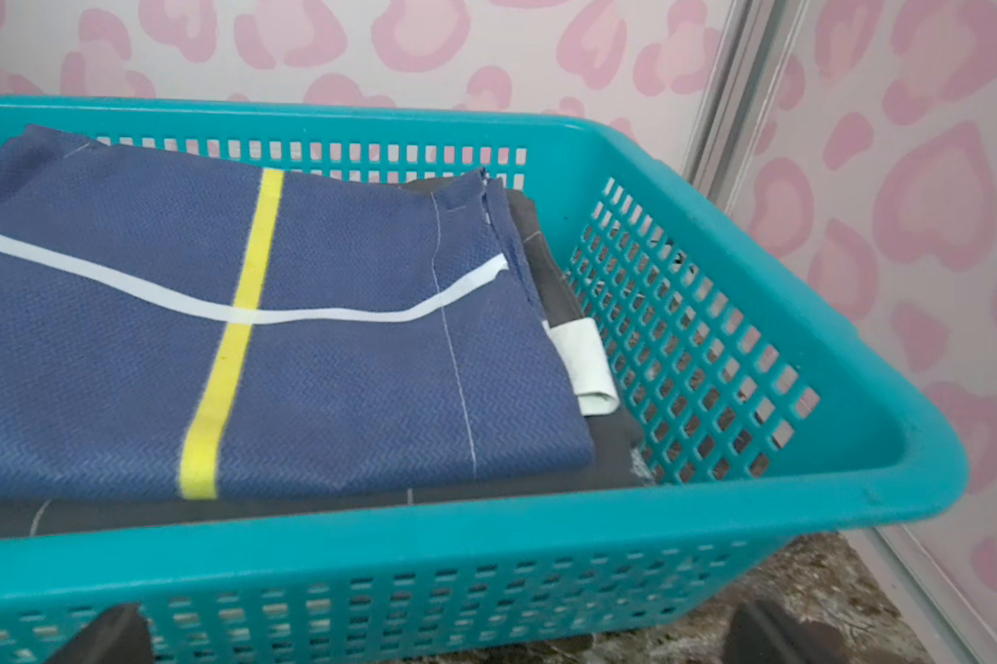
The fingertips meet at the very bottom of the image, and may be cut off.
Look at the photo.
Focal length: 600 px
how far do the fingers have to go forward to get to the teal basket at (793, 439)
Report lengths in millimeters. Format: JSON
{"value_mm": 95}

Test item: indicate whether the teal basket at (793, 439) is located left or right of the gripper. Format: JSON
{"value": "right"}

